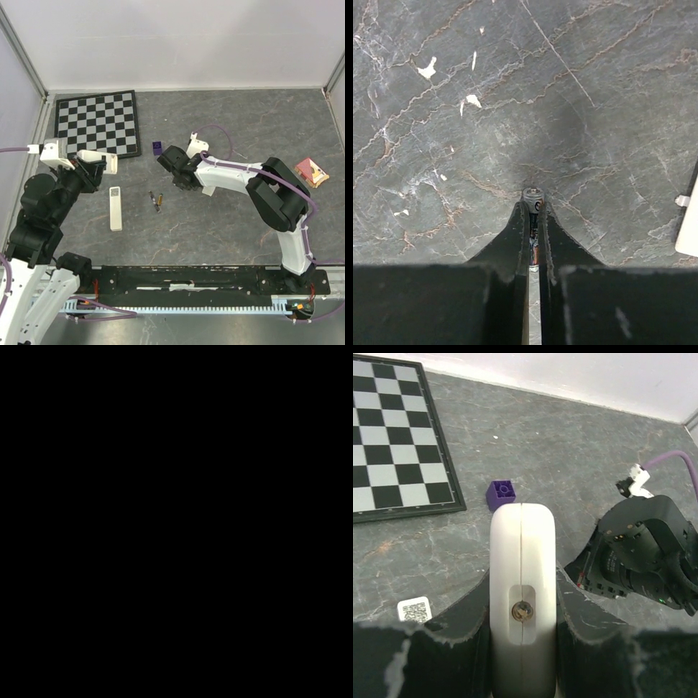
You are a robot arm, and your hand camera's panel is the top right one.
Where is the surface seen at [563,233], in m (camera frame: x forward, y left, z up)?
(0.103, -0.013, -0.020)

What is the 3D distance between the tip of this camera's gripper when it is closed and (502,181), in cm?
2.1

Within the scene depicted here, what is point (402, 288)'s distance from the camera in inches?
1.32

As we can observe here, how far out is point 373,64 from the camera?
0.489 feet

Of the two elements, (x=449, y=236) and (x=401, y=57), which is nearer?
(x=401, y=57)

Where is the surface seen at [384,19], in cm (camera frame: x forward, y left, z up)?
(14.2, 6.3, 6.9)

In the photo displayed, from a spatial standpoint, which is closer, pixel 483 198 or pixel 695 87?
pixel 695 87

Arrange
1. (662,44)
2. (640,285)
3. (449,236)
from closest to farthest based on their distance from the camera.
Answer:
(640,285) → (662,44) → (449,236)

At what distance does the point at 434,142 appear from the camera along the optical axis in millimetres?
154

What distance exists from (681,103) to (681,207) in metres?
0.047

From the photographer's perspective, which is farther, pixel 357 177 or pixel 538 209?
pixel 357 177

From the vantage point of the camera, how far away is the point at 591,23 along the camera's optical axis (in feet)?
0.411

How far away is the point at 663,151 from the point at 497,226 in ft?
0.287

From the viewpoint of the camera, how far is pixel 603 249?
15.3 centimetres

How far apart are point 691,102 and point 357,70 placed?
0.153 meters

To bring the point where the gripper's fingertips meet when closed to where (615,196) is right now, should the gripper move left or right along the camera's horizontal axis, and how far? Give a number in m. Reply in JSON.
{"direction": "right", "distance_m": 0.037}

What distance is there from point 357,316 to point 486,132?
120mm

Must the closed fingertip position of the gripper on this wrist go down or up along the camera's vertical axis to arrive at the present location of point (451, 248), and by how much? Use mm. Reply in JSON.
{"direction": "down", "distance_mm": 24}

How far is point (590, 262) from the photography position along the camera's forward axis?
3.10 inches

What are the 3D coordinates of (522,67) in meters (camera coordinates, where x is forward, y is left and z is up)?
(0.136, 0.001, 0.046)

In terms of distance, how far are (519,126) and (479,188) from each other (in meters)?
0.038

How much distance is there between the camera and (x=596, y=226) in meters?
0.150

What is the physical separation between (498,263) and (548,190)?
0.074 meters

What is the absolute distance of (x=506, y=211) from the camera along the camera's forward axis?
0.157 m

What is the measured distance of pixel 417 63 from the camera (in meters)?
0.144

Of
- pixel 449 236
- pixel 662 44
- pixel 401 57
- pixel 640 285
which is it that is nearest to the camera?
pixel 640 285

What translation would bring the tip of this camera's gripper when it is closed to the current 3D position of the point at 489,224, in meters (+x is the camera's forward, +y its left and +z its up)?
(0.012, 0.024, -0.009)
